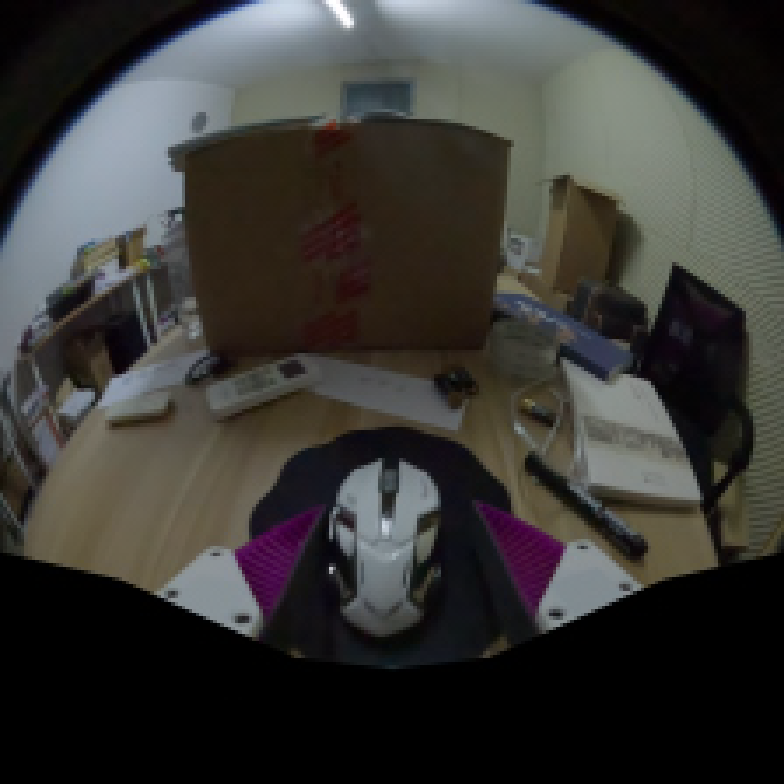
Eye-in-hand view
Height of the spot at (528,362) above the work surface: 2 cm
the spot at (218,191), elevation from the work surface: 24 cm
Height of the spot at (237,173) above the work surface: 26 cm
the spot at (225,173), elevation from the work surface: 26 cm
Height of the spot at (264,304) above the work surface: 7 cm
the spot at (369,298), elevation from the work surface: 8 cm
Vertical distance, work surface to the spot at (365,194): 21 cm
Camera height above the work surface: 20 cm
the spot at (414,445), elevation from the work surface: 0 cm
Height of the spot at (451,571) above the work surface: 0 cm
